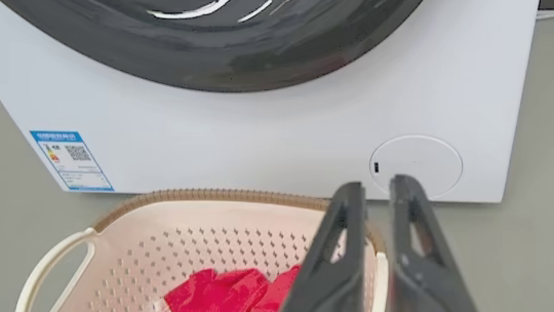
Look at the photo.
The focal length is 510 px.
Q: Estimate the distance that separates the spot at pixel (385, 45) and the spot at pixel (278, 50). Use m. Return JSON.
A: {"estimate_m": 0.101}
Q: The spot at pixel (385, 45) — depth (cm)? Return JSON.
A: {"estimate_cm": 46.9}
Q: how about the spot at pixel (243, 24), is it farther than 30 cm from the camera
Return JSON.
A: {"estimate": true}
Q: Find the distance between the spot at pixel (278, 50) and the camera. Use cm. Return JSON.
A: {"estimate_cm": 46.8}
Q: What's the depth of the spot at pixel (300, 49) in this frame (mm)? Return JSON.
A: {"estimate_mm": 459}
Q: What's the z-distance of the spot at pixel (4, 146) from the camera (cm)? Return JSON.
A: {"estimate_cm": 90.4}
